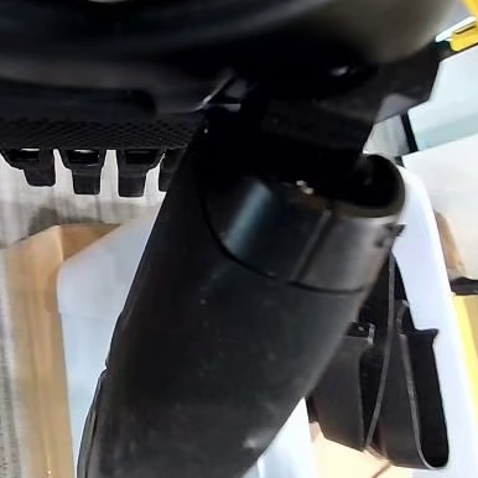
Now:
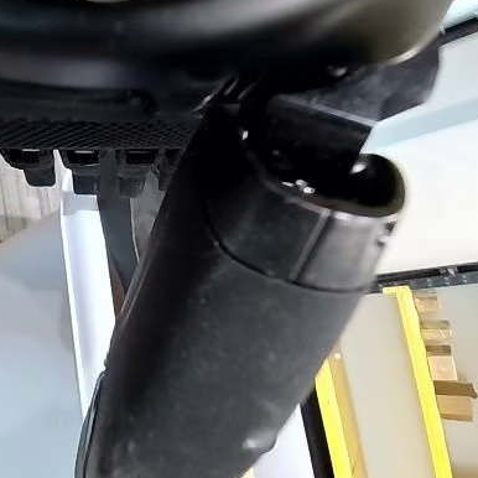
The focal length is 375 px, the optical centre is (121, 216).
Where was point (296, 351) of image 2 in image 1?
on the gripper
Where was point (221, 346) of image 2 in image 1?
on the gripper
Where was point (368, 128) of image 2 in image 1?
on the gripper
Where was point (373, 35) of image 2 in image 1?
on the gripper
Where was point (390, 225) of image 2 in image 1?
on the gripper
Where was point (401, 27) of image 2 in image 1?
on the gripper
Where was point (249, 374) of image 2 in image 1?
on the gripper
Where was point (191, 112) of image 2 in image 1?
on the gripper
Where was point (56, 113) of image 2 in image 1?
on the gripper
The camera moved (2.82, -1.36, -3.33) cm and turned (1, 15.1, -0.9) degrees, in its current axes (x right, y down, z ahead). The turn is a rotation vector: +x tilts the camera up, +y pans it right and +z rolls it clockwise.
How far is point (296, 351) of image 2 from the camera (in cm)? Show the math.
In image 1: it moves with the camera, so can't triangulate
Estimated depth: about 6.8 cm
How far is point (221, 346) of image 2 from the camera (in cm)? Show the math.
In image 1: it moves with the camera, so can't triangulate
Estimated depth: about 7.0 cm
